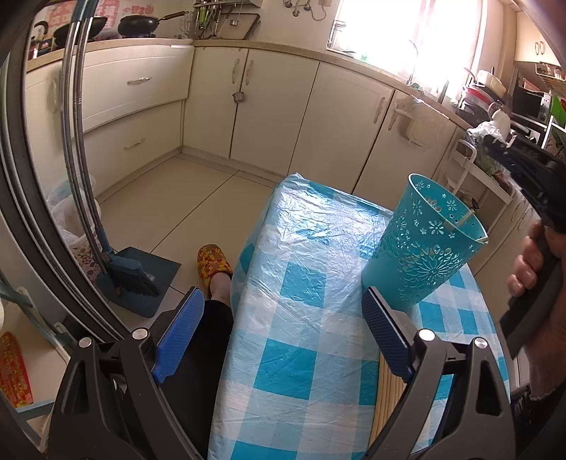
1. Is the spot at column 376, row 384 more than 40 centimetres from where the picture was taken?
no
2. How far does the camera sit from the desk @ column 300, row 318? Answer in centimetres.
22.9 centimetres
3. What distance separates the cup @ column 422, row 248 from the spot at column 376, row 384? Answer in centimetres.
15.7 centimetres
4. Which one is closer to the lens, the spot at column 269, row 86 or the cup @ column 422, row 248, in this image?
the cup @ column 422, row 248
